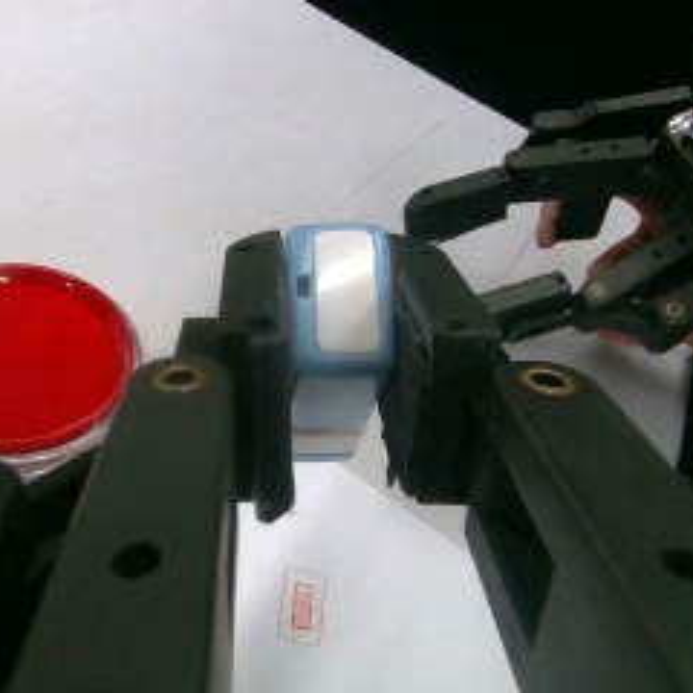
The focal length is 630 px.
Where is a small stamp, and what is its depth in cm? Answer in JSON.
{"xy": [301, 616], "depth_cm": 19.0}
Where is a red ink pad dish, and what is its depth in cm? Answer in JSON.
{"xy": [7, 362], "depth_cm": 20.0}
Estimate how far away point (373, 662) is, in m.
0.187
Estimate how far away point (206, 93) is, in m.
0.364
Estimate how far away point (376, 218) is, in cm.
33.4
